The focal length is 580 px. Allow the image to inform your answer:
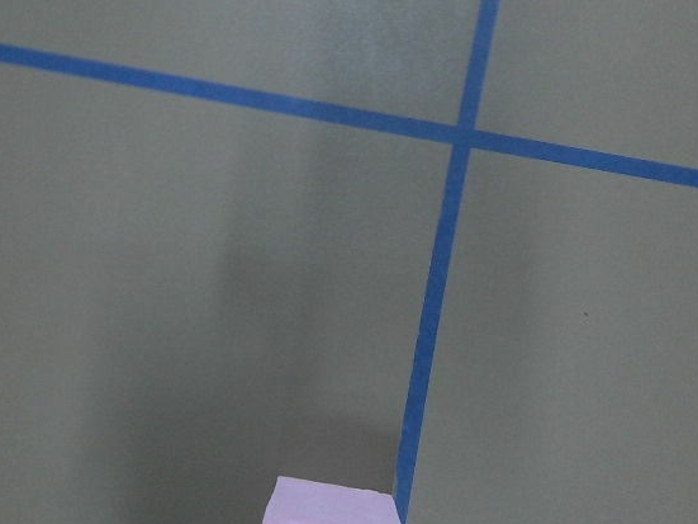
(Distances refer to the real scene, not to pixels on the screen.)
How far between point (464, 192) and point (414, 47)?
0.279ft

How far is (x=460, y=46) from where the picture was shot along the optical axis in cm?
32.3

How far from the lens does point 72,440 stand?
11.22 inches

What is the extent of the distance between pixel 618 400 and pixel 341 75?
219mm

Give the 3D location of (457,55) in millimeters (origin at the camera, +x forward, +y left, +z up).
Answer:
(322, -59, 112)

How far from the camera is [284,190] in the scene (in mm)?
308

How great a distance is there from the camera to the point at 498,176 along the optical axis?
1.019ft

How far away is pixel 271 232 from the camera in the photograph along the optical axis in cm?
30.4

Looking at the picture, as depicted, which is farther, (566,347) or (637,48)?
(637,48)

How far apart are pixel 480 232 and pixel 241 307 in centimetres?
12.9

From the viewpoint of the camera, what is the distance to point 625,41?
324 mm

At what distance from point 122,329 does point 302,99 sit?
0.15 metres

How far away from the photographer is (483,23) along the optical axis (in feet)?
1.06

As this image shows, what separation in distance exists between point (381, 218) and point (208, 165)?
9.7 centimetres

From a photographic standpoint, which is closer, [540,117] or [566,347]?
[566,347]

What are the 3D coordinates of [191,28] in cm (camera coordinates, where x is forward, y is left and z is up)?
(32.3, 8.7, 12.9)

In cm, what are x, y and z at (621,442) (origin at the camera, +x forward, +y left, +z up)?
(28.7, -13.2, -8.8)

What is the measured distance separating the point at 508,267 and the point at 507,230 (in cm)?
1.9

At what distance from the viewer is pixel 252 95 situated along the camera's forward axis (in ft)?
1.04

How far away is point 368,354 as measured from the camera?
0.964 ft
